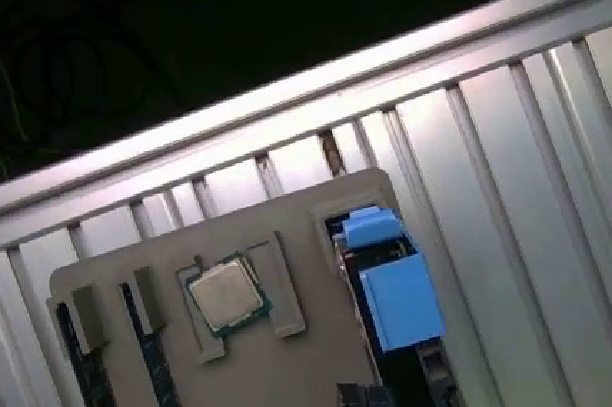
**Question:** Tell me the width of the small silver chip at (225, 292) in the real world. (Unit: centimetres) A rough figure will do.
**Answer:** Around 3 cm.

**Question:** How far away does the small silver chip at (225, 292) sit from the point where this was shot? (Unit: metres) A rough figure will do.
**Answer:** Around 0.31 m.

